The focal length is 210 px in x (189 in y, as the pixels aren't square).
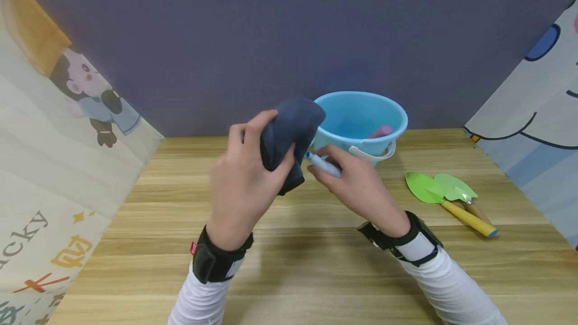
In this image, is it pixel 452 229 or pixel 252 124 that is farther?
pixel 452 229

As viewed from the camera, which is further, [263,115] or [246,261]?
[246,261]

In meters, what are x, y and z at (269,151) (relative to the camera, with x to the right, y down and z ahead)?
(-0.019, -0.014, 0.235)

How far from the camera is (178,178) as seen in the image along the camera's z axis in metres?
0.605

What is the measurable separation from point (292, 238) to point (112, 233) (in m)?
0.407

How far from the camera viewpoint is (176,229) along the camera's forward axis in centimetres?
48.6

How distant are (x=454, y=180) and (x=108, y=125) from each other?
871 millimetres

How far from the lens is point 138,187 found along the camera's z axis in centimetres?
56.7

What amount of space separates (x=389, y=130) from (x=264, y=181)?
0.314 meters

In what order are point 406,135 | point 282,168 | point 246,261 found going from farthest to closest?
1. point 406,135
2. point 246,261
3. point 282,168

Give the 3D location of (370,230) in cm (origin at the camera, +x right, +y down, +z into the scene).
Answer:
(12.6, 11.4, 31.8)

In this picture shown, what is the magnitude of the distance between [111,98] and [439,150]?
0.908 meters

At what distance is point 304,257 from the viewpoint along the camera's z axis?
1.403 ft

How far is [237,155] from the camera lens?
22.9cm

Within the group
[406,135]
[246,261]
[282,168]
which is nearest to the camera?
[282,168]

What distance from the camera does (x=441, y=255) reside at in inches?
10.65

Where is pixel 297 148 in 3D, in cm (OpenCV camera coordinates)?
(1.4, -2.0, 27.0)

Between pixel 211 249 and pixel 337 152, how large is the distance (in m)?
0.210

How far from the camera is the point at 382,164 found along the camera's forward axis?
0.611 m

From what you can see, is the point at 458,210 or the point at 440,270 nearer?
the point at 440,270

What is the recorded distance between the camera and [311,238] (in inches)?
18.08

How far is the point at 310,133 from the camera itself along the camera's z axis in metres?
0.258

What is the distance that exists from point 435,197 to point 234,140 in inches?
20.12
